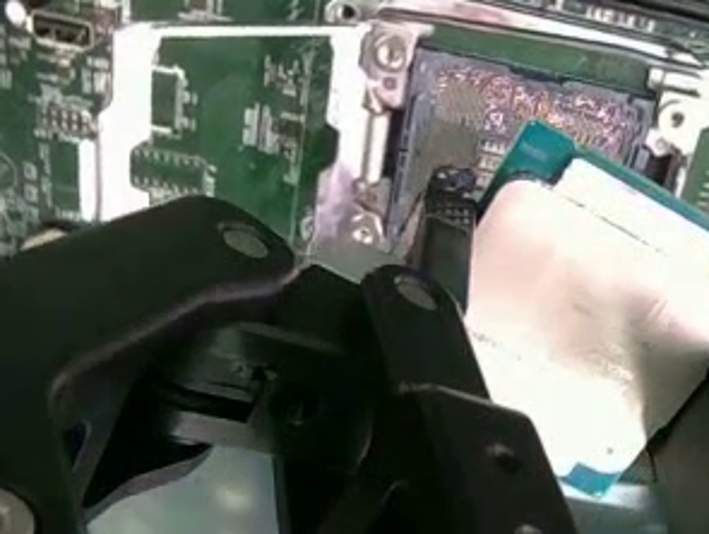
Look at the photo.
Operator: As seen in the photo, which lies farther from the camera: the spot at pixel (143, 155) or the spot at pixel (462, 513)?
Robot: The spot at pixel (143, 155) is the more distant one.
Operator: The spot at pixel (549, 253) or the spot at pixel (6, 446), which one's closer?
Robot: The spot at pixel (6, 446), I think.
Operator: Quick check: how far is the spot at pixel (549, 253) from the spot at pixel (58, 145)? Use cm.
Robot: Somewhere around 16.4 cm.
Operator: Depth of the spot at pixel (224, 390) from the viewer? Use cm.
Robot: It's roughly 10.5 cm from the lens.
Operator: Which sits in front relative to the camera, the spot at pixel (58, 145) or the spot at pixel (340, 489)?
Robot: I'd say the spot at pixel (340, 489).
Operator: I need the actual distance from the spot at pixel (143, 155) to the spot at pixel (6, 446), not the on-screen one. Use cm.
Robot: Just about 19.4 cm.
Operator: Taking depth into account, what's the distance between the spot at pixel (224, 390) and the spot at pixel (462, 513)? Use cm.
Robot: The distance is about 3.8 cm.
